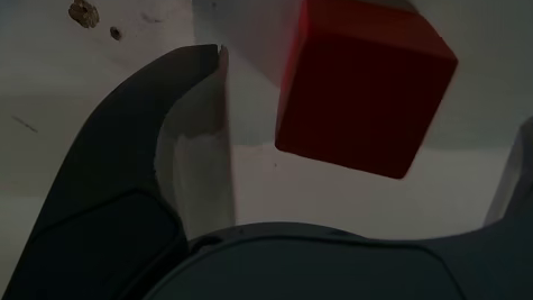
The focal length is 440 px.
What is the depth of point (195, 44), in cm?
16.3
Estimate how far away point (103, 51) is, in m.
0.170
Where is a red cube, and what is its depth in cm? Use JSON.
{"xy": [369, 69], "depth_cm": 11.3}
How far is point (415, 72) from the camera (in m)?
0.112
